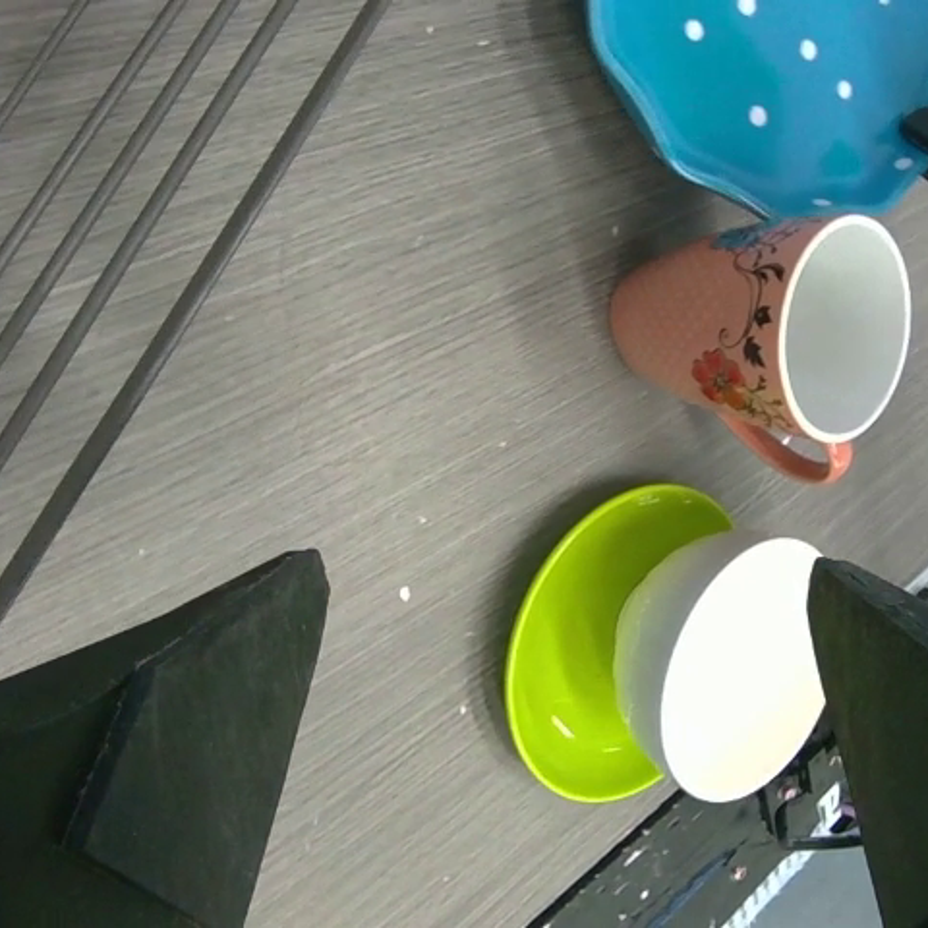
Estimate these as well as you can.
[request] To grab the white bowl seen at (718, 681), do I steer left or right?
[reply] right
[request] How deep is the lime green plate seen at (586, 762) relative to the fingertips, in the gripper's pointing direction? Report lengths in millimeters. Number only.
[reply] 62
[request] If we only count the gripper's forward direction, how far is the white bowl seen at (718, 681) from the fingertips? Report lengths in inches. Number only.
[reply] 2.8
